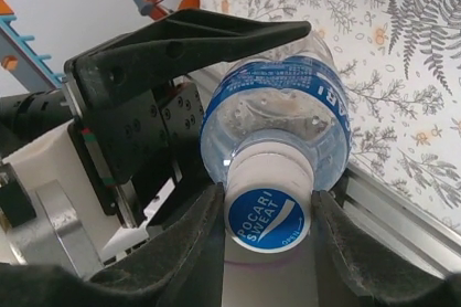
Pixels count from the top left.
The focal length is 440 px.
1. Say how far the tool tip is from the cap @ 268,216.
approximately 1.6 cm
